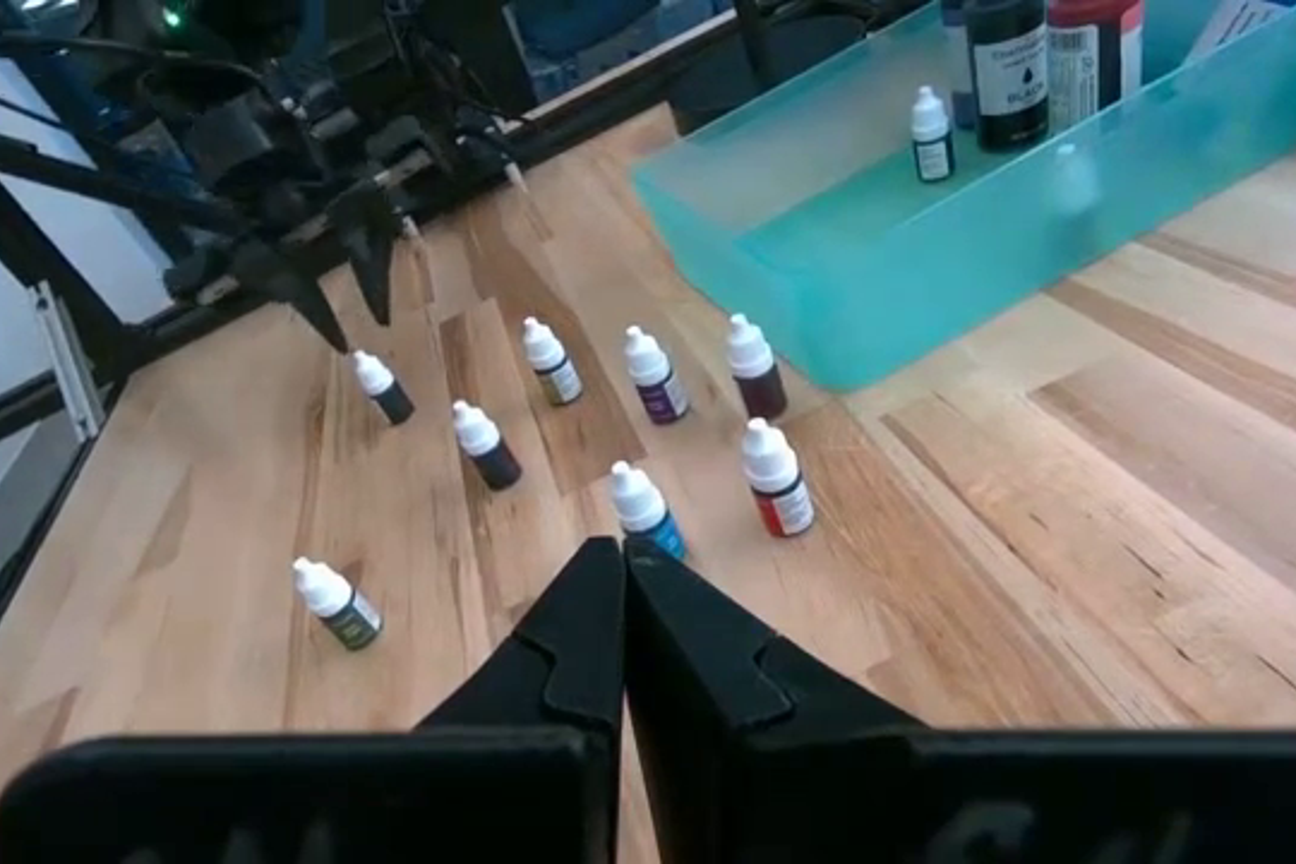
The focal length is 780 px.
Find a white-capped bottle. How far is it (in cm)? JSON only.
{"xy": [548, 358], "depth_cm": 39.5}
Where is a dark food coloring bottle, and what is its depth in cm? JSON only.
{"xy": [478, 435], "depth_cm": 36.2}
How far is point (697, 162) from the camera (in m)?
0.449
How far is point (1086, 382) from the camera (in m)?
0.283
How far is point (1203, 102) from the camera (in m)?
0.303
